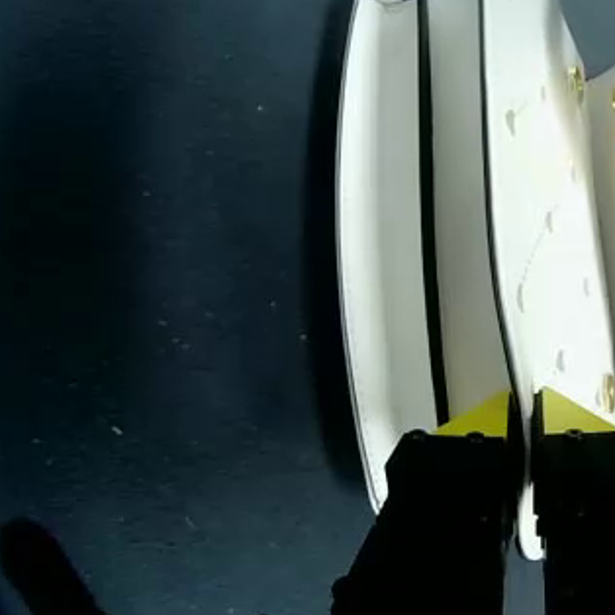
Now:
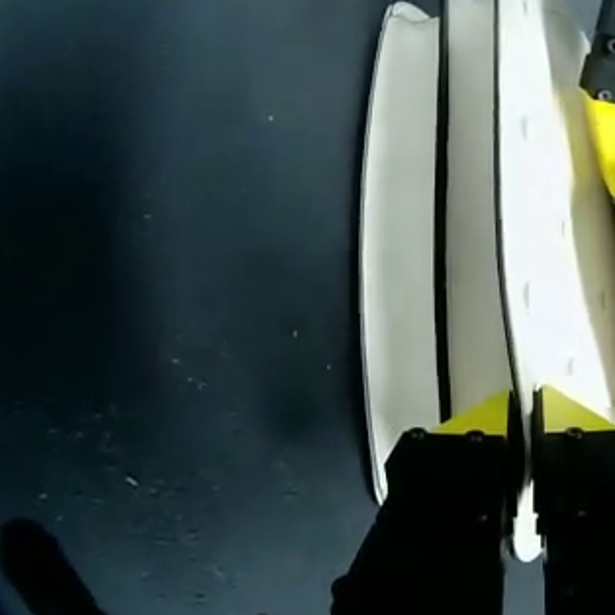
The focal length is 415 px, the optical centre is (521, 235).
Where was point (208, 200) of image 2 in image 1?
[198, 189]
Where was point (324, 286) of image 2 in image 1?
[307, 276]
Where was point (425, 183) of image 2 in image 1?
[410, 177]
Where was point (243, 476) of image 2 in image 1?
[223, 457]
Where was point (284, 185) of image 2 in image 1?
[273, 175]
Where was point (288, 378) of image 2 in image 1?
[270, 364]
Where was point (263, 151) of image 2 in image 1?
[253, 142]
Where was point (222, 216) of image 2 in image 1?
[211, 204]
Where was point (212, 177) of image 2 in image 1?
[202, 166]
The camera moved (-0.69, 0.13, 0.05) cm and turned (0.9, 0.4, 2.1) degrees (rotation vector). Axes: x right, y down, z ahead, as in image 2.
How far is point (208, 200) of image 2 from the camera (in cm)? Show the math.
Same point in image 1: (198, 189)
Lens distortion: too large to triangulate
Estimated depth ≈ 9.0 cm
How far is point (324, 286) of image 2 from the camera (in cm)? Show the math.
Same point in image 1: (307, 276)
Lens distortion: too large to triangulate
Estimated depth ≈ 11.7 cm
